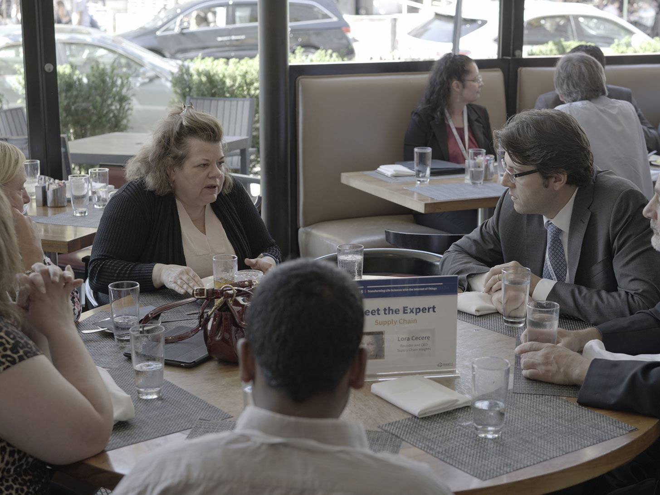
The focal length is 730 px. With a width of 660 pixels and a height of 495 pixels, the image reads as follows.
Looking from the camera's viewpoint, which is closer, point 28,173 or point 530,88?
point 28,173

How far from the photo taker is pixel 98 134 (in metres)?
6.23

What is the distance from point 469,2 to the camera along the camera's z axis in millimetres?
5624

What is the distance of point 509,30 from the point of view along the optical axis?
5544 millimetres

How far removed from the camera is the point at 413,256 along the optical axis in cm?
276

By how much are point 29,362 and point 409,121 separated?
3950mm

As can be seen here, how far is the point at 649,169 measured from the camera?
12.5ft

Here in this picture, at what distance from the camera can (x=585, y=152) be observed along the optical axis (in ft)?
7.40

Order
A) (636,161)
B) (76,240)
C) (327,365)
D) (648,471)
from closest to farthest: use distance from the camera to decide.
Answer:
(327,365)
(648,471)
(76,240)
(636,161)

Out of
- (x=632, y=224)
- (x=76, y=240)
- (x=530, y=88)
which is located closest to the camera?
(x=632, y=224)

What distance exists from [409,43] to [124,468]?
483 centimetres

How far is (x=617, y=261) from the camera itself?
7.05ft

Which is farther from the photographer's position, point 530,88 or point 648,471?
point 530,88

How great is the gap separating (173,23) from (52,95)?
8.07 feet

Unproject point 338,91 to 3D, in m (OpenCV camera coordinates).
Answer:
(0.05, -0.99, 4.64)

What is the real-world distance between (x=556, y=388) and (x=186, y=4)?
5.98m

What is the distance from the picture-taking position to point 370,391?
1562 millimetres

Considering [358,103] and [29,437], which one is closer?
[29,437]

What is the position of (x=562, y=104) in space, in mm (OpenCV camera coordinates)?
(1561, -962, 4865)

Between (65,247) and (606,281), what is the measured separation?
215 centimetres

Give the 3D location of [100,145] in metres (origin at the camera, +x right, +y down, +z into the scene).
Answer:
(-1.78, -0.79, 5.68)

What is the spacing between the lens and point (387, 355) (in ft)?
5.33

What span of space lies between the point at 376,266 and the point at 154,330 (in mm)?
1316
